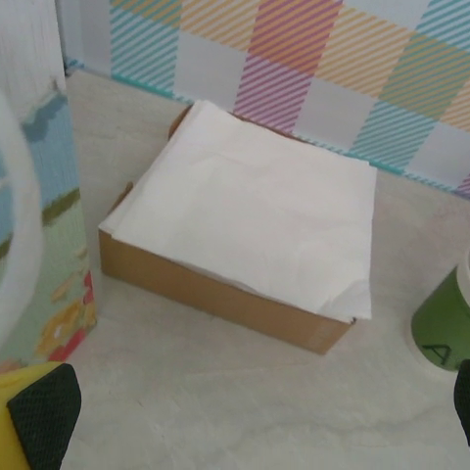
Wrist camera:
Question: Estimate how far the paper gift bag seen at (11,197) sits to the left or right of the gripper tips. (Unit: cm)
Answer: left: 9.8 cm

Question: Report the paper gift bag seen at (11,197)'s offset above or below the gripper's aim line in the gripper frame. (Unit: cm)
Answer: up: 2.2 cm

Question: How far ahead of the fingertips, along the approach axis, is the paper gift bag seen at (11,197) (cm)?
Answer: ~7.0 cm

